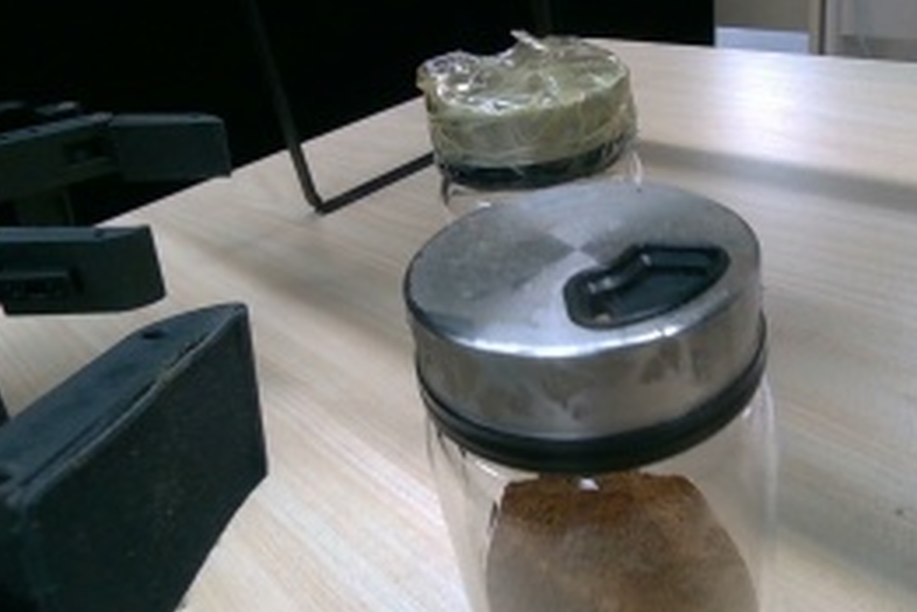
Question: I'd like the distance from the camera to the metal lid @ x=582, y=292. Tell me briefly.
Answer: It's 10.7 cm away.

Question: Not the length, the width: how wide is the metal lid @ x=582, y=292? Tell me briefly.
Answer: 4.8 cm or so.

